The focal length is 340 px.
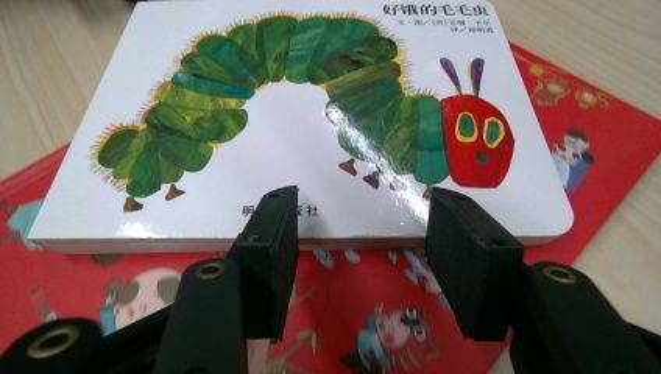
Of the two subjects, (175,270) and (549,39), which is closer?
(175,270)

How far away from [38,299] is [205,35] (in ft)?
0.419

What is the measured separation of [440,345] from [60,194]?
0.413ft

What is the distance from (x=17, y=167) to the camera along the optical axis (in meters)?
0.154

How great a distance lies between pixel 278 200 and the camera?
0.283ft

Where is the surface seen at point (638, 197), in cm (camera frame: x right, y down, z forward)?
(12.5, 0.4, 13.7)

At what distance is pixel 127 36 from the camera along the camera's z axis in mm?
164

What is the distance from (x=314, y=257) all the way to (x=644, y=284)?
0.388 feet

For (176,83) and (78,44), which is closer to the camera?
(176,83)

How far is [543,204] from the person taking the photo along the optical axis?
10.0 cm

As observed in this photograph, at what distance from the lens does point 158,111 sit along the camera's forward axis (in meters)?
0.130

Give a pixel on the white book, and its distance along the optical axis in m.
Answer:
(312, 117), 0.126 m

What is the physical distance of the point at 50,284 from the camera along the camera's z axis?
0.117 m

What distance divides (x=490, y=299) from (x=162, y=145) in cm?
11.0

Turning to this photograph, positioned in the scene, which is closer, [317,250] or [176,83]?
[317,250]

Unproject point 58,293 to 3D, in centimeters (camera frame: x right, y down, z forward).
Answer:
(-9.3, 3.7, 11.5)

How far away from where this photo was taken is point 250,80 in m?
0.141

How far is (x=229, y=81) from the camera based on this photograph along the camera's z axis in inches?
5.53
